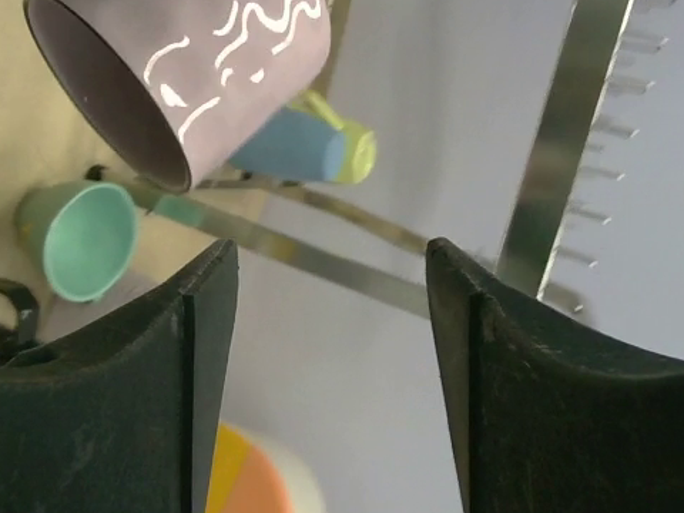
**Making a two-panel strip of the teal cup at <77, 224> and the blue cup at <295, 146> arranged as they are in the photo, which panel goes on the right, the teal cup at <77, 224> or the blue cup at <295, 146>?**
The blue cup

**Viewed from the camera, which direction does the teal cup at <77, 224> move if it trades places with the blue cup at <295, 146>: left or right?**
Right

